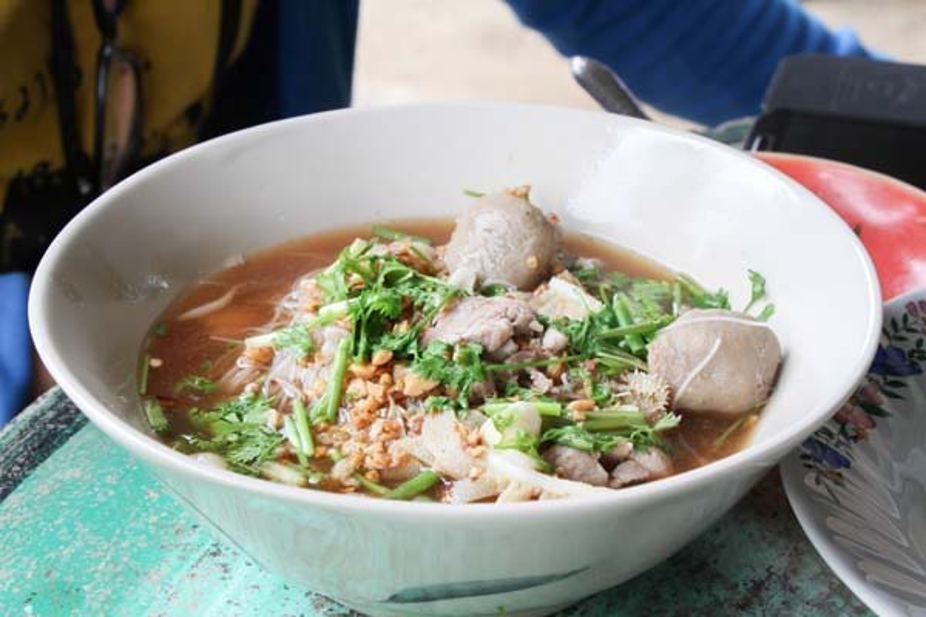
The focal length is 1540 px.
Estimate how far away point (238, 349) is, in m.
0.405
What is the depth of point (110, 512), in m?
0.367
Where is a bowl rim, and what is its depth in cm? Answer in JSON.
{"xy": [417, 508], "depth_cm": 28.9}
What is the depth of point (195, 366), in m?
0.395
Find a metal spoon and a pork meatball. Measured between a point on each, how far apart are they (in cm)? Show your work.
Metal spoon: pixel (605, 87), depth ≈ 49.4 cm
Pork meatball: pixel (716, 361), depth ≈ 36.6 cm
Gap in the image plane ≈ 8.5 cm
Depth gap = 49.4 - 36.6 = 12.8 cm
Distance = sqrt(gap in the image plane^2 + depth gap^2) = sqrt(8.5^2 + 12.8^2) = 15.4 cm
